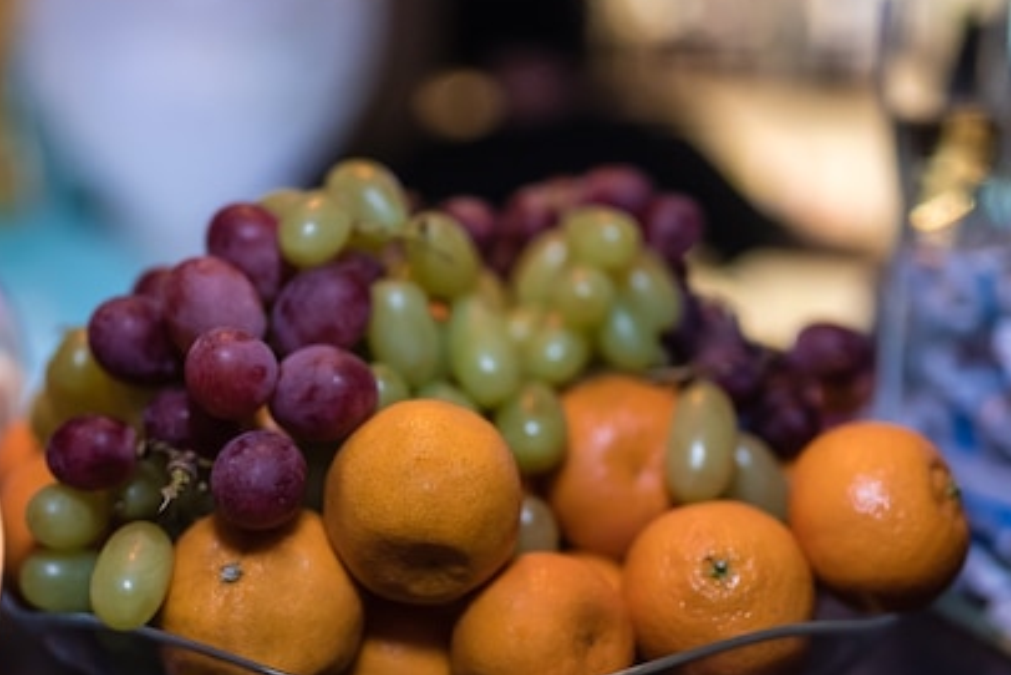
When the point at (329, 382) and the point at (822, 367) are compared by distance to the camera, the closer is the point at (329, 382).
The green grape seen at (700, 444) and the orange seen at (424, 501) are 0.120 meters apart.
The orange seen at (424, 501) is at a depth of 0.699 meters.
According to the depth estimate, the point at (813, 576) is 0.768 meters from the camera.
